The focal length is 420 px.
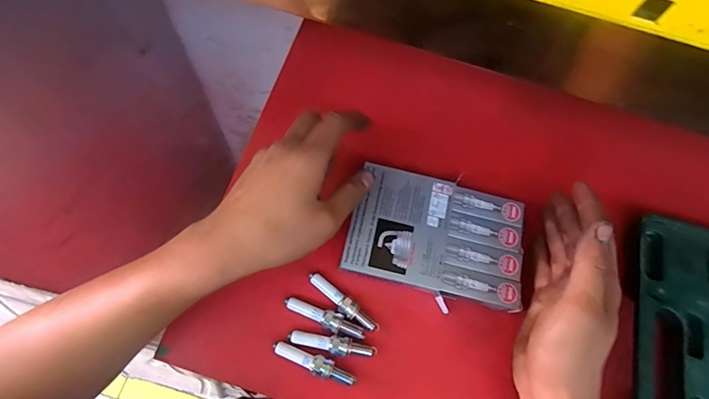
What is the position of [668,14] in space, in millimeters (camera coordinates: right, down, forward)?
(117, -69, 155)

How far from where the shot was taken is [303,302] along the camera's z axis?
362 mm

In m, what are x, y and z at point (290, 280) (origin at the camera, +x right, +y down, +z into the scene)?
(-0.057, 0.072, 0.370)

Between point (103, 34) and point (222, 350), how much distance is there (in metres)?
0.403

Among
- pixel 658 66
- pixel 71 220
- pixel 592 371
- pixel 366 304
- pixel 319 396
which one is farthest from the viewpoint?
pixel 71 220

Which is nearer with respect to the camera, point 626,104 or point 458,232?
point 458,232

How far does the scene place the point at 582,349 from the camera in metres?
0.272

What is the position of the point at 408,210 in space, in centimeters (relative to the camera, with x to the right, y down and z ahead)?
(4.9, 1.0, 37.9)

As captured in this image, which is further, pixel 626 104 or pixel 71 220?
pixel 71 220

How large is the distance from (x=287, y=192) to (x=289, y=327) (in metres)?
0.127

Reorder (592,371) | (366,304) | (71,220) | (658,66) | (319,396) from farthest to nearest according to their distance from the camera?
1. (71,220)
2. (658,66)
3. (366,304)
4. (319,396)
5. (592,371)

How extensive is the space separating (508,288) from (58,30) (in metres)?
0.518

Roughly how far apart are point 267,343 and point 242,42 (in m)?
0.487

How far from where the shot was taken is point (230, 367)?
342 millimetres

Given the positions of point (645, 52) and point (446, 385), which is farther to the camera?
point (645, 52)

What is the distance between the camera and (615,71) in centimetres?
43.4

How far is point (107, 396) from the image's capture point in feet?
4.267

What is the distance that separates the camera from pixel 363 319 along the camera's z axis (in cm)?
35.6

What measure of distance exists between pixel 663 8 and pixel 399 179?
0.252 m

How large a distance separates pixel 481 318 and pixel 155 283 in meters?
0.271

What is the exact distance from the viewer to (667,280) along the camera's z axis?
376mm

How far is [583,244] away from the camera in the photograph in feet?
0.922

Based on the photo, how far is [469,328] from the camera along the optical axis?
374mm
